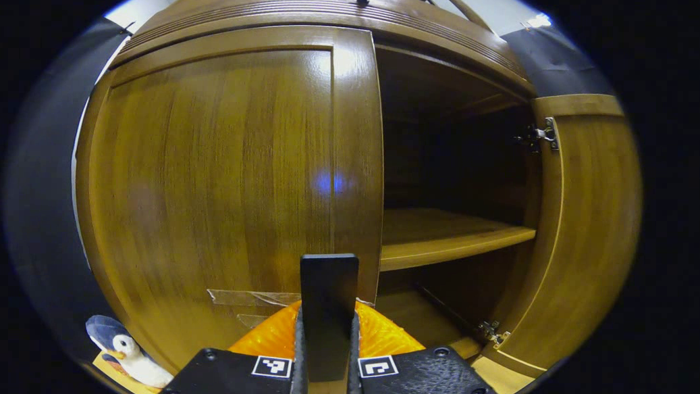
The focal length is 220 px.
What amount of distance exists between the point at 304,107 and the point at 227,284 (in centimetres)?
15.1

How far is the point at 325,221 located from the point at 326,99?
0.094 meters

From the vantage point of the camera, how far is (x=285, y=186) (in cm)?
13.2

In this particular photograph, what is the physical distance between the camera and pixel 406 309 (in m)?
0.447

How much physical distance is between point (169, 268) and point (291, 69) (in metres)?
0.192

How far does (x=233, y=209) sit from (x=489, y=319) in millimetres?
435

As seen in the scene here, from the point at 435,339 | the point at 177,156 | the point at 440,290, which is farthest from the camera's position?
the point at 440,290

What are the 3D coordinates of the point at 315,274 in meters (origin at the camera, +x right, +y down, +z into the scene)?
(-0.017, 0.045, 0.103)

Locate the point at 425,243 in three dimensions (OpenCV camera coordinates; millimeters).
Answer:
(69, 47, 183)

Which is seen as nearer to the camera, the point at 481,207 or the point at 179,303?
the point at 179,303

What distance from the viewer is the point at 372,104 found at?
0.135 m

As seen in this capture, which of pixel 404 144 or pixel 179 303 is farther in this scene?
pixel 404 144

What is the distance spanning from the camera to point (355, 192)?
0.455 feet

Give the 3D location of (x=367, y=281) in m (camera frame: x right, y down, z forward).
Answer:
(0.013, 0.066, 0.139)

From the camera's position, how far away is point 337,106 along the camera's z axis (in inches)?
5.23

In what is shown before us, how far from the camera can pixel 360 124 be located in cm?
13.6

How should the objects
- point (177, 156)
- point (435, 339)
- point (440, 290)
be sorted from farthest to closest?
point (440, 290)
point (435, 339)
point (177, 156)

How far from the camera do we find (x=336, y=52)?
0.128 metres

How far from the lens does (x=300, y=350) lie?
0.243 ft

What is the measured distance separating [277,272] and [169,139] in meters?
0.135

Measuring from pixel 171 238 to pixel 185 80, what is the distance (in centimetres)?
13.7

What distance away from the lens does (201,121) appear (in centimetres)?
11.3

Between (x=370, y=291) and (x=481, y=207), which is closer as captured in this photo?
(x=370, y=291)
